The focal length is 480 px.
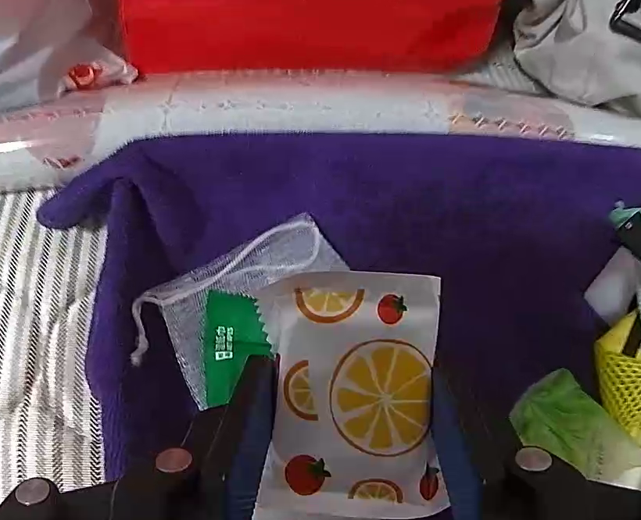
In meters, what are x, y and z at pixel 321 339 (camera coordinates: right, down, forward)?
(0.000, 0.019, 0.115)

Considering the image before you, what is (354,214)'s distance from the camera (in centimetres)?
21.5

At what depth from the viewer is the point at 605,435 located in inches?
6.14

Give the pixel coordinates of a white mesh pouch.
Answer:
(238, 276)

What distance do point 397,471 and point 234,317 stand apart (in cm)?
9.5

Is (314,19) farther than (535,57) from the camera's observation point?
No

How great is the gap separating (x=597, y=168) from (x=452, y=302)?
0.13 m

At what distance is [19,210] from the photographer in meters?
0.20

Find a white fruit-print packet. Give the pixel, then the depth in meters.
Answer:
(365, 393), 0.113 meters

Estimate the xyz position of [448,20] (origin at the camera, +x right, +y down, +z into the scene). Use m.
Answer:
(0.074, -0.142, 0.252)

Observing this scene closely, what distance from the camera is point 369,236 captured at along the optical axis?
0.21 metres

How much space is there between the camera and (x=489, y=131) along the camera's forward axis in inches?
8.80

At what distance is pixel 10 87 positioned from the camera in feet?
0.62

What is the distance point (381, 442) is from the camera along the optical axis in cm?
11.1

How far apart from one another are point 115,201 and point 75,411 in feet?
0.28

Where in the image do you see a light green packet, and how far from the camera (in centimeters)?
(567, 423), 15.8 centimeters

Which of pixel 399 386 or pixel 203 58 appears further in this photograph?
pixel 203 58

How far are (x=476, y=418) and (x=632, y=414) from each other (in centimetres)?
12.9

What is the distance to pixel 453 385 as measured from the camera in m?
0.10

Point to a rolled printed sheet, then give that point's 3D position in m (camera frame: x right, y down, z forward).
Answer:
[279,119], at (-0.018, -0.061, 0.203)

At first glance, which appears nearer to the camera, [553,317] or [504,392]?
[504,392]

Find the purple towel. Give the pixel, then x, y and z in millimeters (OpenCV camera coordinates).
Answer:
(395,204), at (35, -25, 220)
